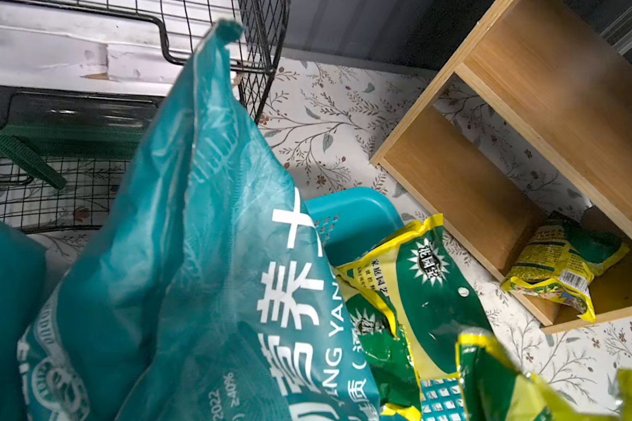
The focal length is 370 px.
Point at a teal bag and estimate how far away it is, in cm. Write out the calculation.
Position in the image: (218, 338)
Edge pixels: (26, 394), (333, 278)
Apparent span = sqrt((333 - 26)^2 + (394 - 278)^2) = 328 px
Physical span ≈ 12.2 cm
Distance from the camera = focal length * physical span / apparent span = 370 * 12.2 / 328 = 13.8 cm
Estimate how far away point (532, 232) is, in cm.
51.5
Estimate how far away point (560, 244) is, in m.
0.454
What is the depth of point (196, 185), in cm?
10.9
